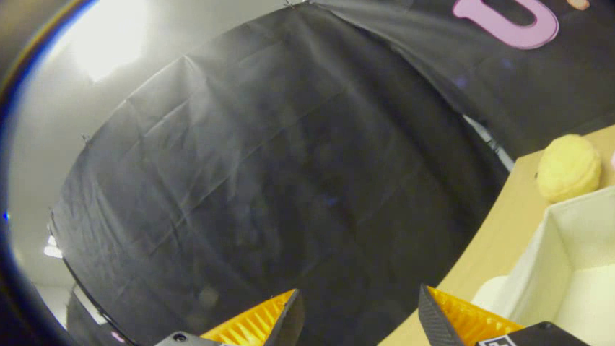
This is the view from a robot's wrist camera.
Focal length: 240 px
Taking 60 inches as the threshold, is the spot at (315, 137) beyond it from the camera?
a: Yes
b: No

b

What is the distance between the camera and the spot at (396, 289)?
a: 5 inches
b: 11 inches
c: 23 inches

c

how far away is the spot at (338, 100) from the camera in this shot
a: 30 inches
b: 53 inches
c: 17 inches

a

Estimate depth: the spot at (416, 76).
a: 33 inches
b: 15 inches
c: 71 inches
d: 7 inches

a

What's the straight distance from the spot at (351, 253) over to the spot at (302, 75)?
a: 28 inches
b: 7 inches
c: 14 inches

a

what depth is the spot at (302, 75) at
a: 18 inches
b: 31 inches
c: 10 inches
d: 55 inches

b

The spot at (351, 253): less than 12 inches from camera?
a: No
b: Yes

a

